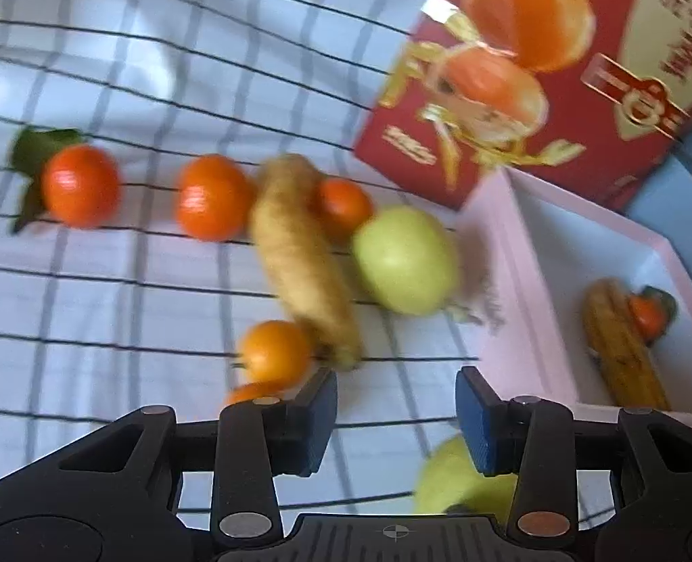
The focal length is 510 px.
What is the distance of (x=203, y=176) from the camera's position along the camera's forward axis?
0.260 m

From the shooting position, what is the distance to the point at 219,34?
312mm

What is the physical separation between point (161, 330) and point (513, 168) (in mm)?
257

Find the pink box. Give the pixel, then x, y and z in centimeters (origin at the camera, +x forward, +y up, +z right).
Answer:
[518, 296], at (27.7, -0.9, 9.8)

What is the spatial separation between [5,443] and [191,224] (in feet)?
0.493

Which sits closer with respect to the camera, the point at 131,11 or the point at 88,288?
the point at 88,288

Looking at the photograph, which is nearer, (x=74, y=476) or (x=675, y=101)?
(x=74, y=476)

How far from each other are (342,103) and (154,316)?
0.744 ft

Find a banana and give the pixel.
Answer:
(302, 255)

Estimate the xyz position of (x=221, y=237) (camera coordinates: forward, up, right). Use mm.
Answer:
(277, 24, -70)

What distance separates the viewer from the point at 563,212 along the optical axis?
36.6 centimetres

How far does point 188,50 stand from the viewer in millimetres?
301

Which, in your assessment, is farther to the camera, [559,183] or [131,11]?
[559,183]

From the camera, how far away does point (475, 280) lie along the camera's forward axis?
1.078 feet

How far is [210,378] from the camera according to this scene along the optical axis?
9.17 inches

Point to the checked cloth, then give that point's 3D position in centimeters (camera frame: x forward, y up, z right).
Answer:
[55,11], at (25.9, 17.2, -19.7)

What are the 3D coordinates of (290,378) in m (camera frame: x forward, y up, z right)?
(0.226, -0.044, -0.025)

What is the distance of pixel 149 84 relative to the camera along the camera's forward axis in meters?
0.293

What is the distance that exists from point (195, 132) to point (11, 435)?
0.225 m

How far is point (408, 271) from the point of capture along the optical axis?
10.68 inches
